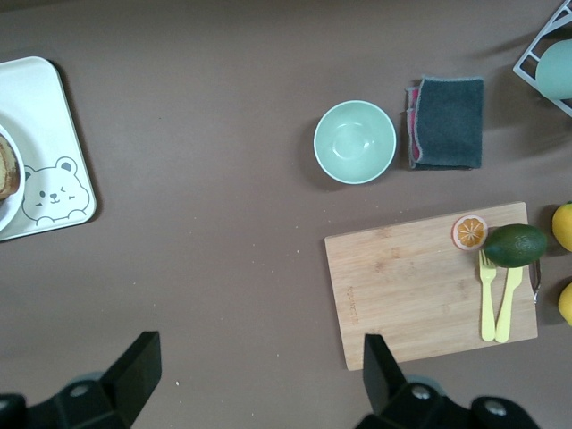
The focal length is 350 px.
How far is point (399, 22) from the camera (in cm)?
53.0
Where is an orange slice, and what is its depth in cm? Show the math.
Pixel: (469, 230)
Endpoints: (452, 232), (487, 232)
Size in pixels = 487 - 452 = 35 px
Actual size: about 5.6 cm
Depth = focal length * actual size / size in pixels = 350 * 5.6 / 35 = 56.0 cm
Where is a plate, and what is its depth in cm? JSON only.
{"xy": [11, 205], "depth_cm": 56.6}
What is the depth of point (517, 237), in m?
0.50
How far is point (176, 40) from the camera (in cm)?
53.7
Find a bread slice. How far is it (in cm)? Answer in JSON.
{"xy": [9, 164], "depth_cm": 53.6}
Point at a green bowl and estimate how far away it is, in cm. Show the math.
Pixel: (354, 136)
Endpoints: (354, 100), (354, 183)
Size in pixels = 183 - 100 = 83 px
Actual size: about 12.0 cm
Depth = focal length * actual size / size in pixels = 350 * 12.0 / 83 = 50.6 cm
